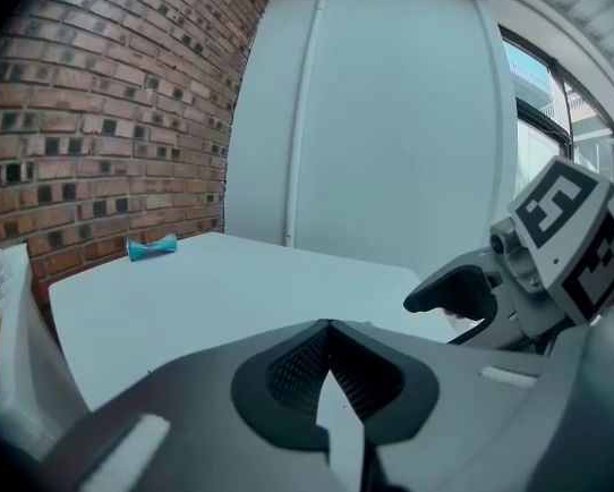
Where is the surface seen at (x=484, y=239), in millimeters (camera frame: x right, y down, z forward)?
(759, -16, 512)

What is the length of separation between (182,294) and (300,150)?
0.658 m

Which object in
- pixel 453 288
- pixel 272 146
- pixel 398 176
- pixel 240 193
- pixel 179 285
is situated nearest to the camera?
pixel 453 288

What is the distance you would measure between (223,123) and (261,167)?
313 mm

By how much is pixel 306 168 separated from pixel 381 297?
589 mm

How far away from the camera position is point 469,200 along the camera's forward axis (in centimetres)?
50.4

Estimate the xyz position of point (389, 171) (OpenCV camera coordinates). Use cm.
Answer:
(32.1, -29.4, 59.0)

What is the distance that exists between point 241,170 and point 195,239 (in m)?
0.420

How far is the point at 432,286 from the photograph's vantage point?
0.502 feet

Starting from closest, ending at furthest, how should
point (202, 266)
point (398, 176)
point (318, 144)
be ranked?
1. point (202, 266)
2. point (398, 176)
3. point (318, 144)

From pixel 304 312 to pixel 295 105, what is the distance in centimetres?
81.3

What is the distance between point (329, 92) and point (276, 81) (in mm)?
281

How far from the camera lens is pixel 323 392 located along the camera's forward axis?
152 millimetres

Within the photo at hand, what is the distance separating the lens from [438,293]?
0.488 feet

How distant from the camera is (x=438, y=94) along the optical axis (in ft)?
1.403

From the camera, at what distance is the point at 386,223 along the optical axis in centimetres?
64.4

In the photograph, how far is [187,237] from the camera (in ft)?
2.299

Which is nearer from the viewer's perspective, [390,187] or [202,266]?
[202,266]

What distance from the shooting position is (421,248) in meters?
0.621

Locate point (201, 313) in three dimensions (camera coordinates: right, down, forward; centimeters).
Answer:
(-17.1, 10.9, 24.9)

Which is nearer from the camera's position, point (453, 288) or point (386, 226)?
point (453, 288)

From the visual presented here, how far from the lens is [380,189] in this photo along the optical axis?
2.031 feet

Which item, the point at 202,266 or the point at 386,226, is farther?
the point at 386,226
